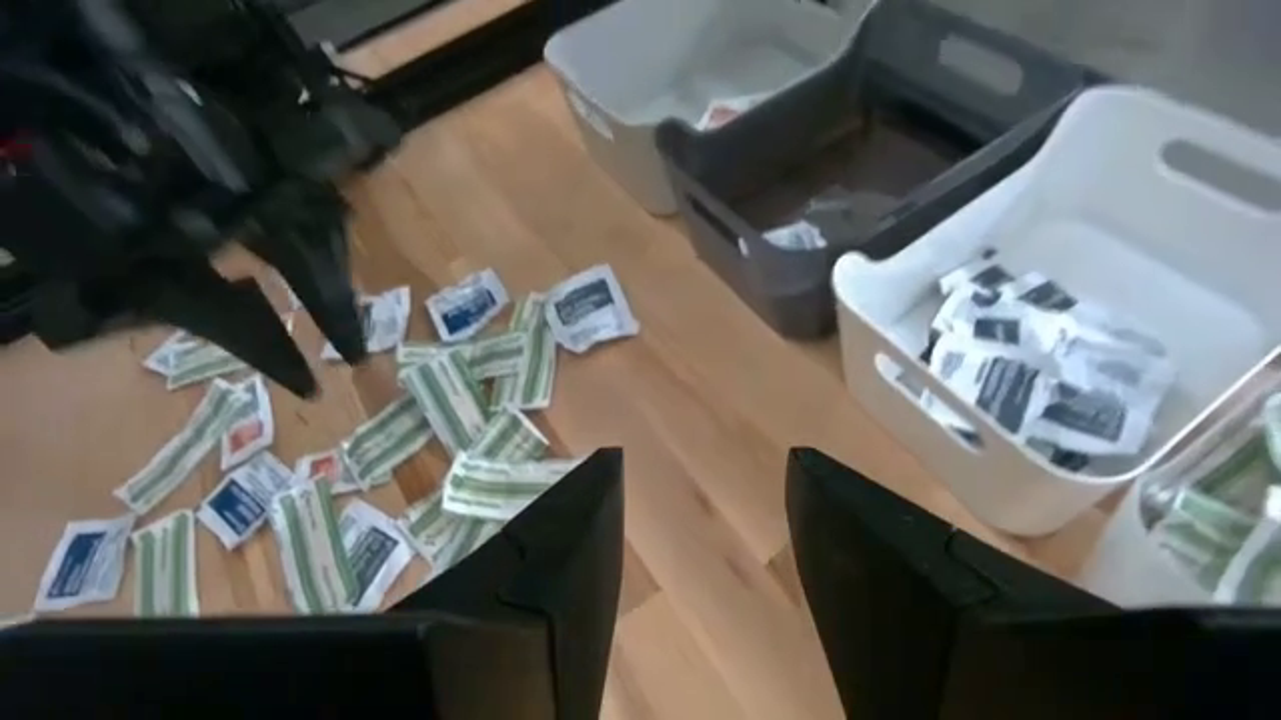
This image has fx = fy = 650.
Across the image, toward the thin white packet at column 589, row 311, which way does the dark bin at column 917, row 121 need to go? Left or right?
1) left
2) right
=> 1
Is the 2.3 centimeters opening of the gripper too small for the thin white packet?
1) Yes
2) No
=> 1
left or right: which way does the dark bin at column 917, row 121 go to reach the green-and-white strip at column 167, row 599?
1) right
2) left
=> 2
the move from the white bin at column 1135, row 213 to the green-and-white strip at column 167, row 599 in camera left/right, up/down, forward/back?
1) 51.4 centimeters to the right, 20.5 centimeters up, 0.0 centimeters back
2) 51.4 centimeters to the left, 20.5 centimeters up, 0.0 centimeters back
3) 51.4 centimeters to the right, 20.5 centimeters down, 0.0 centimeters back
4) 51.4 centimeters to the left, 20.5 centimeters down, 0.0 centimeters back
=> 4
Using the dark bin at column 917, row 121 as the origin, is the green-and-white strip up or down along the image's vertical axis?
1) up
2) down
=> 2
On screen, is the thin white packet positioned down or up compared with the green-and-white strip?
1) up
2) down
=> 1
